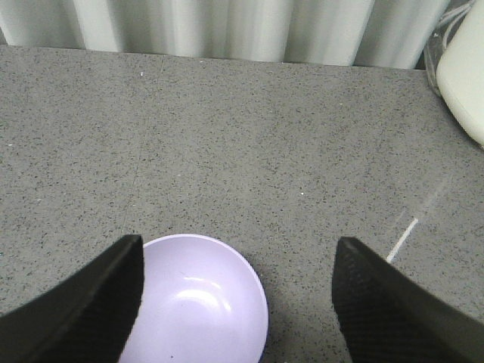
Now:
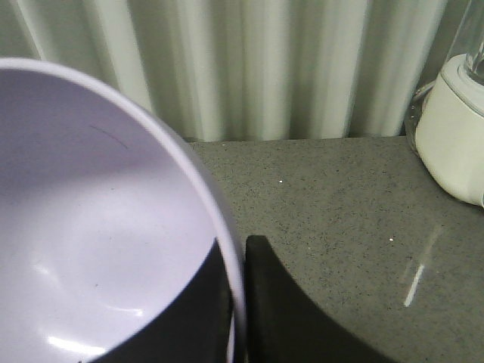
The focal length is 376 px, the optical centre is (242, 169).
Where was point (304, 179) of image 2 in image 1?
[299, 111]
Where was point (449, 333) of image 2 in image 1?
[471, 306]
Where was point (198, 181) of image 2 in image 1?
moved
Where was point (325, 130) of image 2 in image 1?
[328, 55]
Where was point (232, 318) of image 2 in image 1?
on the gripper
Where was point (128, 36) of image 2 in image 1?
out of view
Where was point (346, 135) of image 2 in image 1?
[352, 65]
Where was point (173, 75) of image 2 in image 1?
out of view
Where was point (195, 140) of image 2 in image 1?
[165, 54]
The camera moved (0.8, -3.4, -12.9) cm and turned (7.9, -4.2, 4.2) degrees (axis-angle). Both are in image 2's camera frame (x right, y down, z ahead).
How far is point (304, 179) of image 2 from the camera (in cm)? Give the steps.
Match in image 1: (299, 111)
Lens distortion: small
With the camera's turn undone = (299, 111) rotated by (-7.9, 4.2, -4.2) degrees = (324, 158)
Parallax in y = 158 - 179 = -21 px
Pixels from centre = 158 - 169 = -11 px
Depth = (focal length * move down - pixels from centre * move ahead) / parallax = (376 * (-3.4) - (-11) * (-12.9)) / (-21) = (-1278.4 - 141.9) / (-21) = -1420.3 / (-21) = 67.6 cm
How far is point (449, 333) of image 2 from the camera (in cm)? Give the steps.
Match in image 1: (471, 306)
Lens distortion: small
With the camera's turn undone = (471, 306) rotated by (-7.9, 4.2, -4.2) degrees = (539, 357)
Parallax in x = 539 - 449 = 90 px
Pixels from centre = 539 - 242 = 297 px
Depth = (focal length * move right - pixels from centre * move ahead) / parallax = (376 * 0.8 - 297 * (-12.9)) / 90 = (300.8 - (-3831.3)) / 90 = 4132.1 / 90 = 45.9 cm
